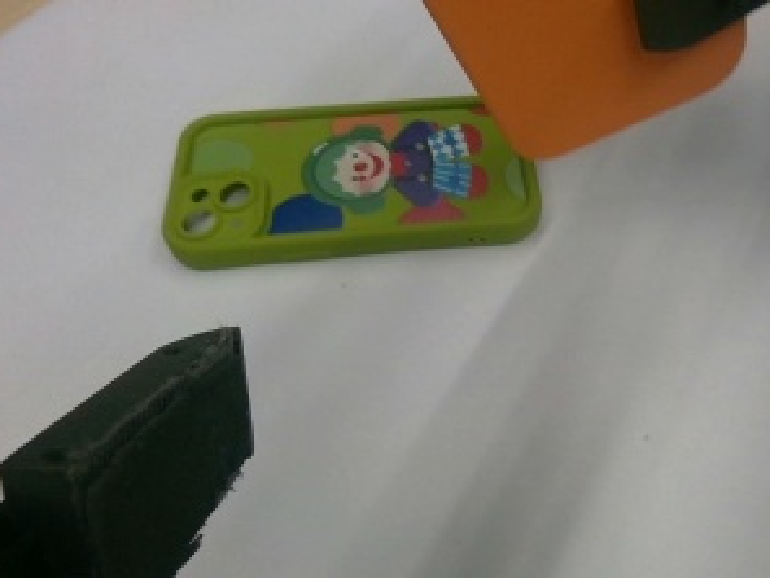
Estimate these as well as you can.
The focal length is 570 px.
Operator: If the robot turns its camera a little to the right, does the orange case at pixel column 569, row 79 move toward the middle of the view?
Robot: Yes
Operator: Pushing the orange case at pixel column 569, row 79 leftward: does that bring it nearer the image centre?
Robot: Yes
